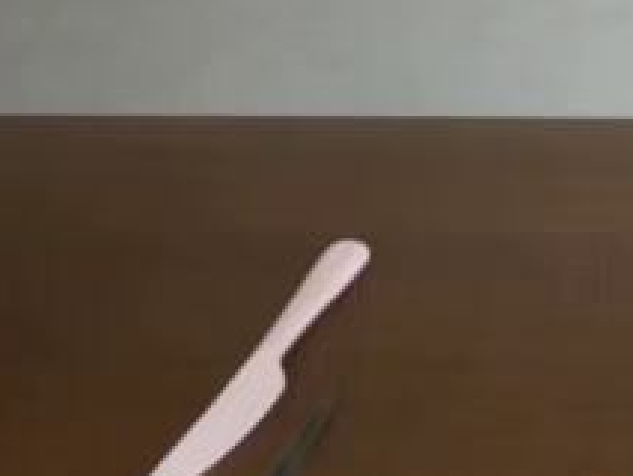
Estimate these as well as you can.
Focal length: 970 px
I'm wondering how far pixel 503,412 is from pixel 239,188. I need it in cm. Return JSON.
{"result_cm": 24.6}
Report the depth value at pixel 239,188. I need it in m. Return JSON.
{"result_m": 0.564}
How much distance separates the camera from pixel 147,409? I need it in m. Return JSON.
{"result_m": 0.402}
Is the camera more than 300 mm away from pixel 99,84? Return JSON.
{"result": true}
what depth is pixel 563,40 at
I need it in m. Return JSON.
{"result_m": 0.577}
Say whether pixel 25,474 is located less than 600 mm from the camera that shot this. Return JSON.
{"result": true}
